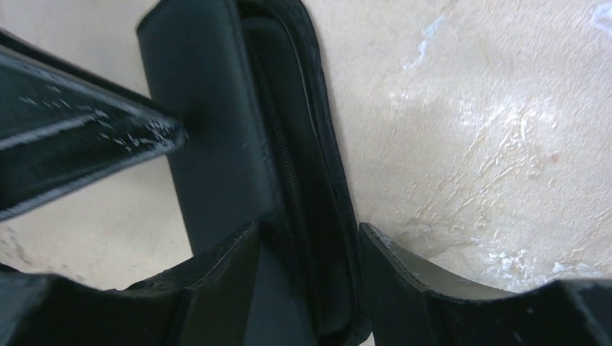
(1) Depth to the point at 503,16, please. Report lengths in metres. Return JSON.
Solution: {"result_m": 0.143}
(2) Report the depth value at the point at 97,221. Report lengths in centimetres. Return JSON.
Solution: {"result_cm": 24.5}
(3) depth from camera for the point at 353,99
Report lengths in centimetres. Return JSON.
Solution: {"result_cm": 16.9}
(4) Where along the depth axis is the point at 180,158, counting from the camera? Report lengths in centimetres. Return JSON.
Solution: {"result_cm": 18.0}
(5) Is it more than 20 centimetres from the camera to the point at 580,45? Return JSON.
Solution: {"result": false}
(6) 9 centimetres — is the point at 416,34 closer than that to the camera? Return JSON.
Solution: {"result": false}
